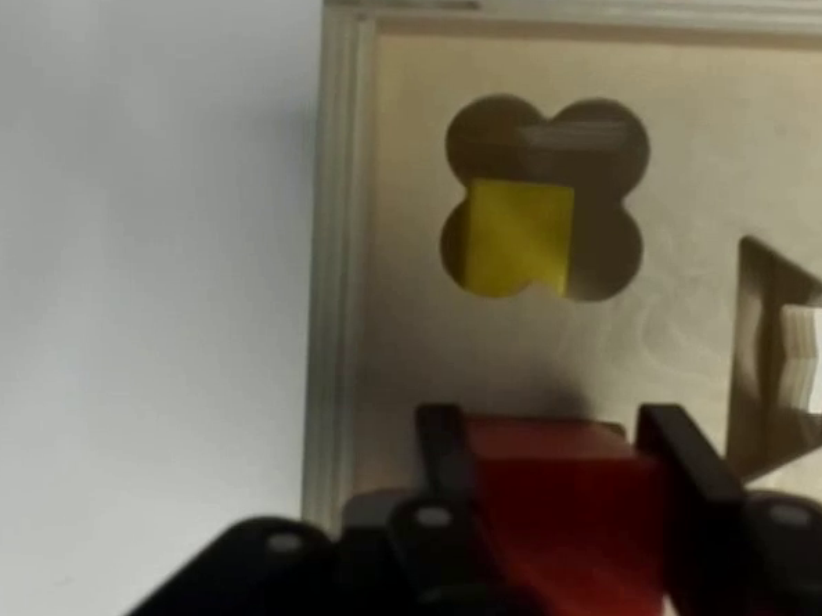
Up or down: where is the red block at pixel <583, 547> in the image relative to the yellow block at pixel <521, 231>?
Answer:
down
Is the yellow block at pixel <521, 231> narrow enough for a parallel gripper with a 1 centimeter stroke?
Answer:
no
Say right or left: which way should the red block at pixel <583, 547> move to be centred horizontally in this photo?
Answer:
left
